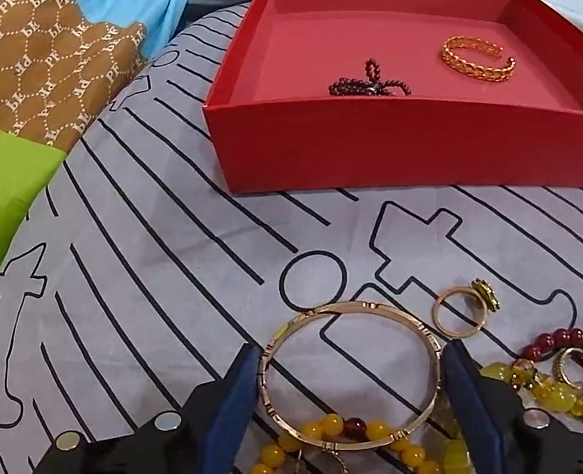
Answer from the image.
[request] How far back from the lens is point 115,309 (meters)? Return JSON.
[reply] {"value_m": 0.140}
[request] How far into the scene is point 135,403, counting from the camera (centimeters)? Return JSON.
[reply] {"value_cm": 11.7}
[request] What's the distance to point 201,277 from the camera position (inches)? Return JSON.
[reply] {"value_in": 5.7}
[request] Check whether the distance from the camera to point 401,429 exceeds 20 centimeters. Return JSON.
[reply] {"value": false}
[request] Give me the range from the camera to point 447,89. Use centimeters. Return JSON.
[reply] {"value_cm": 20.6}
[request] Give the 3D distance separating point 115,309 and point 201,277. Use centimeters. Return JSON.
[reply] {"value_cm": 4.0}
